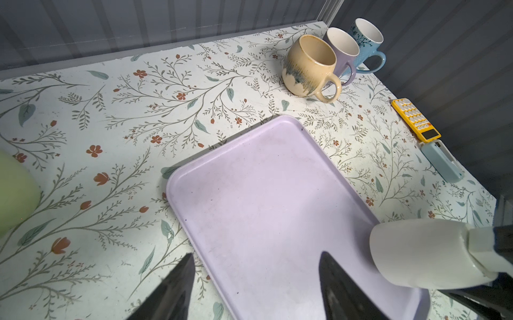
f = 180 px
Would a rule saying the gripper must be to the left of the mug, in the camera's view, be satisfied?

yes

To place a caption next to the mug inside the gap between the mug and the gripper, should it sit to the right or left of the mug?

left

